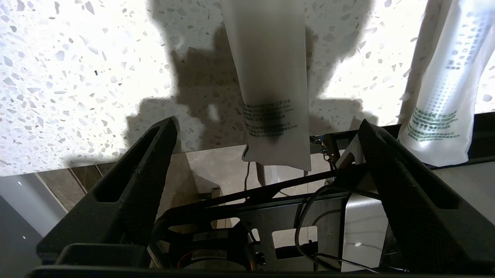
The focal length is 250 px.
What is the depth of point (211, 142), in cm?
14.0
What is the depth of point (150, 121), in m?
0.131
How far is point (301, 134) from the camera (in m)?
0.116
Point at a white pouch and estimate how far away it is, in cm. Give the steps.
Pixel: (263, 22)
Edge pixels: (240, 86), (306, 83)
Span in pixels = √((306 - 240)² + (86 - 83)²) = 66 px
Real span ≈ 2.9 cm
Depth = focal length · real span / span in pixels = 250 · 2.9 / 66 = 11.0 cm
